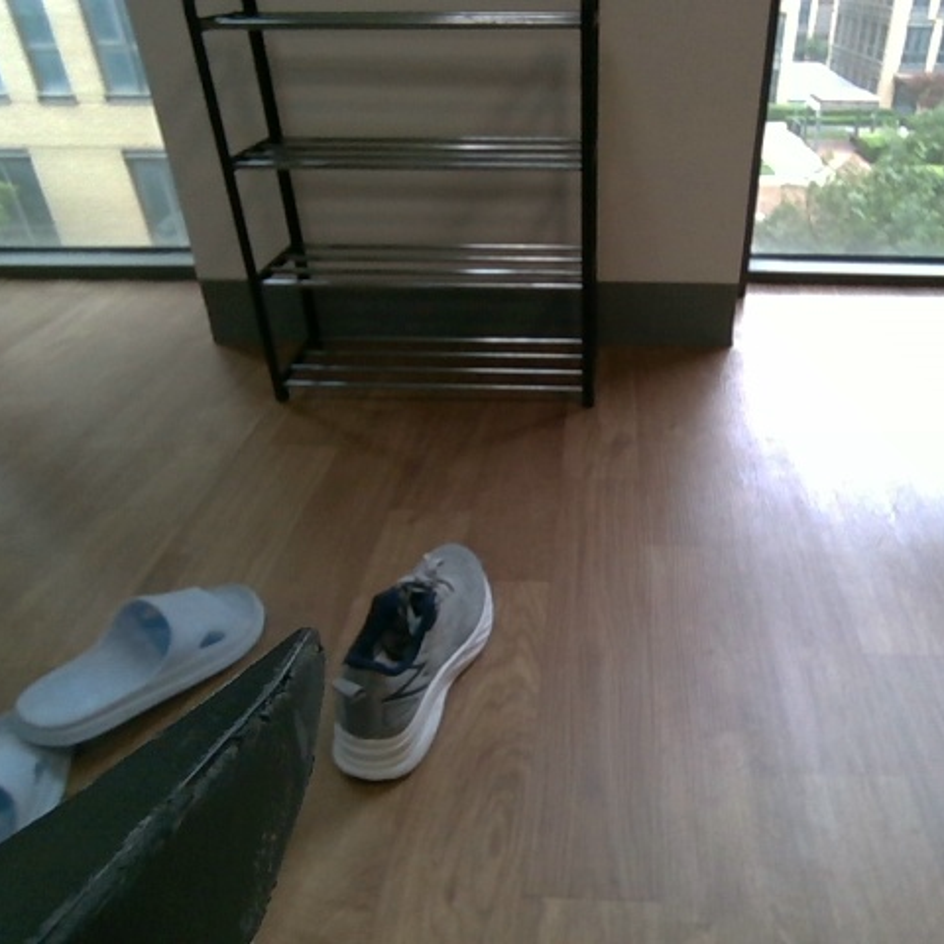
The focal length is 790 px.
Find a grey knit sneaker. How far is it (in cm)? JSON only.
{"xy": [425, 628], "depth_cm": 63.1}
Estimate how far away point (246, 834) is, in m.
0.080
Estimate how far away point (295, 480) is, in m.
1.004
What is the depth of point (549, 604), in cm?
81.8
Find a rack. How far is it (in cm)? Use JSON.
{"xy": [528, 362], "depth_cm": 129.9}
